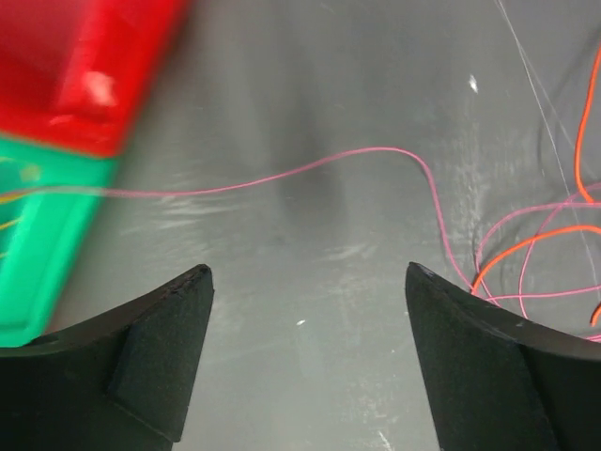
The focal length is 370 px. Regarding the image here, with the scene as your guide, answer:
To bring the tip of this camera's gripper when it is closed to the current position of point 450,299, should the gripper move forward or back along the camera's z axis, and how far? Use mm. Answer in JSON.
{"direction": "back", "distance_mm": 46}

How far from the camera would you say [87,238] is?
0.21m

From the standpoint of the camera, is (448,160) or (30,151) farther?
(448,160)

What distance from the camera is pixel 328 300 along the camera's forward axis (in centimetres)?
21.9

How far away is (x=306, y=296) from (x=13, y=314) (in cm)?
15.3

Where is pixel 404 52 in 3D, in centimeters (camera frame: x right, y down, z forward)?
(4.7, -8.2, 17.3)

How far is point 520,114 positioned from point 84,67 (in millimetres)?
195

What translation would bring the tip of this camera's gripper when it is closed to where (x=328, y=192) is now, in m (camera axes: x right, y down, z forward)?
(0.011, -0.037, 0.048)

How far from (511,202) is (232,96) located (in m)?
0.15

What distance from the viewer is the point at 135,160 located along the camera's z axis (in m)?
0.20

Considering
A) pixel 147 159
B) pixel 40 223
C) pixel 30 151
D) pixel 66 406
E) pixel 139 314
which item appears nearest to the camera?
pixel 66 406

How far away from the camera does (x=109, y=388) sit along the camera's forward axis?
0.243ft

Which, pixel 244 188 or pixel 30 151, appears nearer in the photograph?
pixel 30 151

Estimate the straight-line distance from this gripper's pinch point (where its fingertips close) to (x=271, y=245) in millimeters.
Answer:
64

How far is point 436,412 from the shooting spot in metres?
0.11

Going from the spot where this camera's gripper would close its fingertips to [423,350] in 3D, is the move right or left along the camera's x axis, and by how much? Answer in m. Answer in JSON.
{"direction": "right", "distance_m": 0.040}

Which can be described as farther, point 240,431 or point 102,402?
point 240,431

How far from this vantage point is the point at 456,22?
16.7 centimetres

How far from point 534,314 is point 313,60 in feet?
0.62

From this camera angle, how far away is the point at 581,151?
0.598 feet

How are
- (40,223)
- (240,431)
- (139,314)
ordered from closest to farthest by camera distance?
(139,314), (40,223), (240,431)

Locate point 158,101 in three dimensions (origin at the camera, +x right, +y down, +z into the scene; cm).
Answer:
(-7.5, -6.4, 18.7)

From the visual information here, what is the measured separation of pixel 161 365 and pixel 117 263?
14.2 cm

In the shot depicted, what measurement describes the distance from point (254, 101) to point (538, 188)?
153mm

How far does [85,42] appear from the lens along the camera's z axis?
0.448ft

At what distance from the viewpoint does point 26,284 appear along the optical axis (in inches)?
7.08

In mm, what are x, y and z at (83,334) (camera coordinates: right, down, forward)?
(-48, 23, 78)
